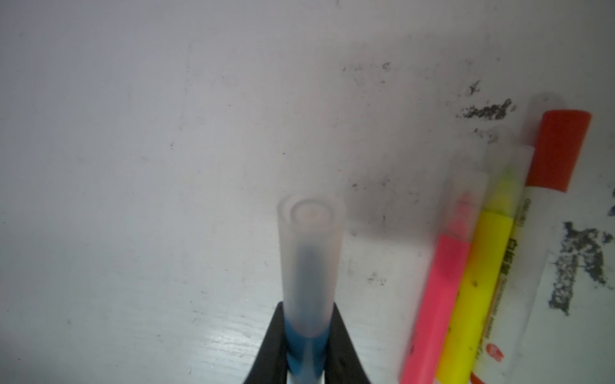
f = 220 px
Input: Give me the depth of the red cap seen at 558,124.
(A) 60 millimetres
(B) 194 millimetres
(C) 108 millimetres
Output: C
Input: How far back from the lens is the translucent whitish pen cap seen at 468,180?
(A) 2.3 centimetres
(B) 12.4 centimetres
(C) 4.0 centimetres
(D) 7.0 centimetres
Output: B
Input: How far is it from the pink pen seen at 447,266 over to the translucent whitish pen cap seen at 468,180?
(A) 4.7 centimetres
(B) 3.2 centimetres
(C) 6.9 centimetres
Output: A
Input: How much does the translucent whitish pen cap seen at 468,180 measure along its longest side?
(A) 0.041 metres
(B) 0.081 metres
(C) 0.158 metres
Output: A
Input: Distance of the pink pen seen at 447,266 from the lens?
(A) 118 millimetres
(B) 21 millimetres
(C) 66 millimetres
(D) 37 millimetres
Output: A
